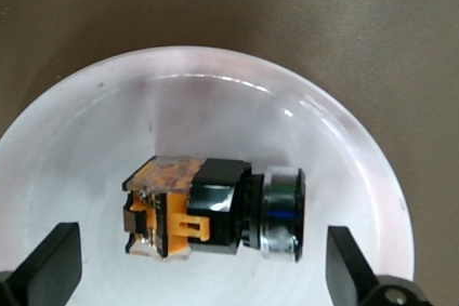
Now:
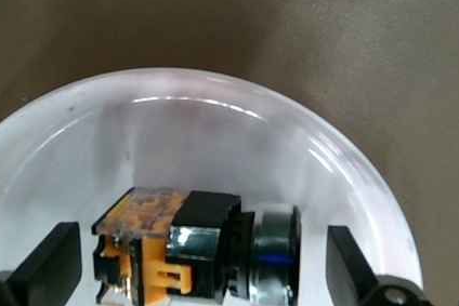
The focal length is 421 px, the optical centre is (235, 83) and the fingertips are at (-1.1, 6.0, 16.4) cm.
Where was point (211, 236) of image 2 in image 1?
[226, 194]
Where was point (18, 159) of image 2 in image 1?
[53, 131]
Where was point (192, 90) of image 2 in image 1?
[208, 67]
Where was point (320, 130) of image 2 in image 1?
[323, 102]
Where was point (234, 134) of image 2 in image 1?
[245, 106]
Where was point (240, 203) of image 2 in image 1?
[251, 168]
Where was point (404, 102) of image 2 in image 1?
[397, 79]
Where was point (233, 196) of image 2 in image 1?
[244, 162]
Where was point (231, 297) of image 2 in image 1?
[244, 247]
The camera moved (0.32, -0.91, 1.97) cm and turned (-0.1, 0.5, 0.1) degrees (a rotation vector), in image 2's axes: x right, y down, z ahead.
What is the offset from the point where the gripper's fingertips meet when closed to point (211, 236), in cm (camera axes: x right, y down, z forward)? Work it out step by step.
Match in image 1: (226, 194)
Lens distortion: small
Corrected for the turn = (226, 194) rotated by (0.1, -0.5, -0.1) degrees = (223, 193)
Shift in y = 193 - 236 = -43 px
Pixels from centre = 193 - 83 = 110 px
Depth = (focal length · move down - pixels from centre · move ahead) / shift = (421 · (-0.91) - 110 · 1.97) / (-43) = (-383.11 - 216.7) / (-43) = -599.81 / (-43) = 13.9 cm
Right of the camera = (x - centre x) · depth / focal length = (211 - 235) · 13.9 / 421 = -0.8 cm
Down from the camera = (y - centre y) · depth / focal length = (236 - 83) · 13.9 / 421 = 5.1 cm
From the fingertips = (right, down, depth) - fingertips = (-0.8, 5.1, 13.9) - (-1.1, 6.0, 16.4) = (0.3, -0.9, -2.5) cm
Between the fingers? maybe
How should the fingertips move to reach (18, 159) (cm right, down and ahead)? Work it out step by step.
Match in image 1: (53, 131)
Lens distortion: small
Corrected for the turn = (53, 131) rotated by (0.1, -0.5, -0.1) degrees = (49, 131)
Shift in x = 49 - 18 = 31 px
Pixels from centre = 49 - 235 = -186 px
Depth = (focal length · move right - pixels from centre · move ahead) / shift = (421 · 0.32 - (-186) · 1.97) / 31 = (134.72 - (-366.42)) / 31 = 501.14 / 31 = 16.2 cm
Right of the camera = (x - centre x) · depth / focal length = (18 - 235) · 16.2 / 421 = -8.4 cm
Down from the camera = (y - centre y) · depth / focal length = (159 - 83) · 16.2 / 421 = 2.9 cm
From the fingertips = (right, down, depth) - fingertips = (-8.4, 2.9, 16.2) - (-1.1, 6.0, 16.4) = (-7.3, -3.1, -0.2) cm
Between the fingers? no
